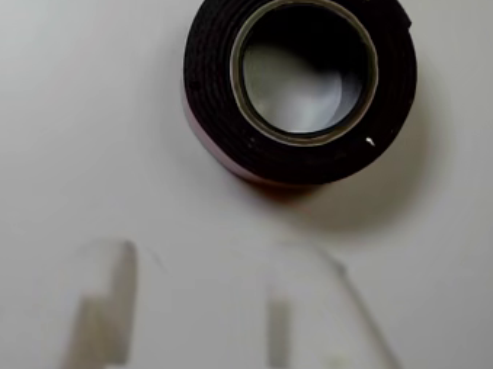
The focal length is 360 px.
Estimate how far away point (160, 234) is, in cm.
17.3
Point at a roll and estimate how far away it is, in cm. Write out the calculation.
Location: (211, 80)
Opposite edges: (183, 69), (416, 69)
Apparent size = 416 - 183 = 233 px
Physical size ~ 10.1 cm
Depth = focal length * physical size / apparent size = 360 * 10.1 / 233 = 15.6 cm
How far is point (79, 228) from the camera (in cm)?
17.1
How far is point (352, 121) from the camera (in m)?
0.153
